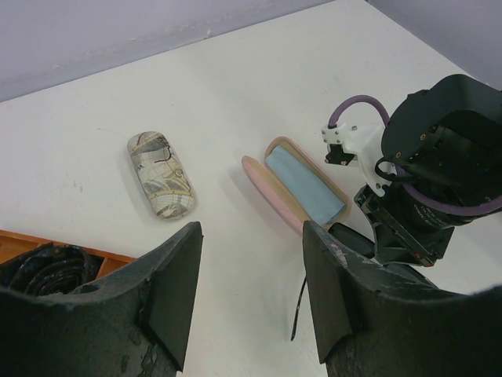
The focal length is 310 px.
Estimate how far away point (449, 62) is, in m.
0.662
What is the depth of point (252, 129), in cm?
53.3
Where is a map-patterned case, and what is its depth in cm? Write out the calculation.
Pixel: (166, 186)
Edge pixels: (141, 184), (180, 165)
Span in pixels = √((180 − 141)² + (184 − 165)²) = 43 px
Physical span ≈ 6.0 cm
Distance from the camera = focal length × physical span / span in pixels = 310 × 6.0 / 43 = 43.3 cm
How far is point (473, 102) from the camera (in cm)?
18.6
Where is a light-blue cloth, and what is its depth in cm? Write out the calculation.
Pixel: (319, 202)
Edge pixels: (271, 154), (334, 217)
Span in pixels = √((334 − 271)² + (217 − 154)²) = 89 px
Physical span ≈ 13.6 cm
Distance from the camera = focal length × physical span / span in pixels = 310 × 13.6 / 89 = 47.4 cm
